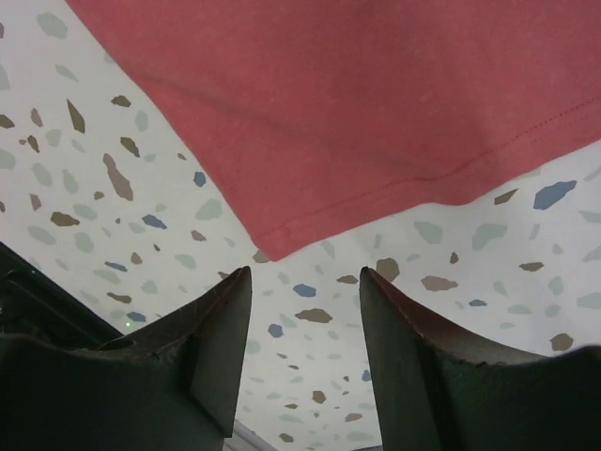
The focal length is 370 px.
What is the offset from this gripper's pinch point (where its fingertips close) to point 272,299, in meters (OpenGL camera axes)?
(-0.024, -0.030, -0.114)

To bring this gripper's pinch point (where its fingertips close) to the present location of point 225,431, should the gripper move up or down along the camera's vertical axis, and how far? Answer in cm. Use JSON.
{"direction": "down", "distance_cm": 3.9}

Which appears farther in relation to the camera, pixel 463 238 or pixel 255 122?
pixel 463 238

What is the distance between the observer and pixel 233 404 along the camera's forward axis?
0.11m

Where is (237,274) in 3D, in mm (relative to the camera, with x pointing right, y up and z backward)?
(-25, -15, -131)

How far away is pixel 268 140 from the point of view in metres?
0.19

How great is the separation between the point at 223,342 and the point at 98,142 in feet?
0.54

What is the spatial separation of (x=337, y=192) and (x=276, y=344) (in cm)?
14.8

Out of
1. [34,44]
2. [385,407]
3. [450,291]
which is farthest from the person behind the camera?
[450,291]

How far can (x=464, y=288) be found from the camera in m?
0.23

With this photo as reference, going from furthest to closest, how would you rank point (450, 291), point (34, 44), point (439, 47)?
point (450, 291) → point (34, 44) → point (439, 47)

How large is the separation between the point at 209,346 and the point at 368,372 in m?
0.24

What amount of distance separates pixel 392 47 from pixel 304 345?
0.712ft

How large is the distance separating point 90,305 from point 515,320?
31.9 cm

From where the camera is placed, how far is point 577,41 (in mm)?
150

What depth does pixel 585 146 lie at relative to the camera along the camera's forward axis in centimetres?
17.3

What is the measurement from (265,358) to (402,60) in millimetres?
244

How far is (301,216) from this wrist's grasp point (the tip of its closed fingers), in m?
0.07

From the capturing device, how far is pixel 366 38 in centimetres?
16.0

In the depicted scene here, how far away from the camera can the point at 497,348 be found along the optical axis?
7.3 cm

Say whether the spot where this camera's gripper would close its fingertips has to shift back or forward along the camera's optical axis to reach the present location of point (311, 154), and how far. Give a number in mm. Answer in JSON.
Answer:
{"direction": "forward", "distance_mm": 46}

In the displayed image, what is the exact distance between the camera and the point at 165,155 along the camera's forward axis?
207 millimetres

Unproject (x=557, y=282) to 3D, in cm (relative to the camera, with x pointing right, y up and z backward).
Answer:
(15.2, -3.1, -22.3)

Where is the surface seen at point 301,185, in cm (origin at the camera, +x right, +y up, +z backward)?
(-0.3, 2.6, -20.7)

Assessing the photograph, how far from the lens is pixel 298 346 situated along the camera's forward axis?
292mm

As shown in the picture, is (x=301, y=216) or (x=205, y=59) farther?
(x=301, y=216)

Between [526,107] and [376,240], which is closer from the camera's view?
[526,107]
